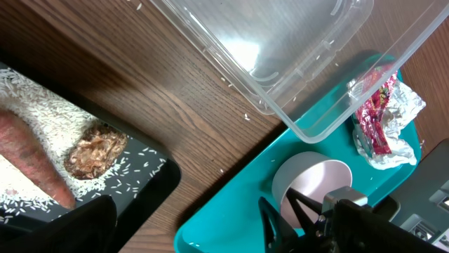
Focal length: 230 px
Give the 3D distance separating the black tray at pixel (136, 209) and the teal tray at pixel (223, 229). 14.5 centimetres.
Okay, and how long is the brown chunk at pixel (99, 148)? 6.3 centimetres.
the brown chunk at pixel (99, 148), width 3.6 centimetres.
Hey, which is nearer the camera, the teal tray at pixel (223, 229) or the brown chunk at pixel (99, 148)? The brown chunk.
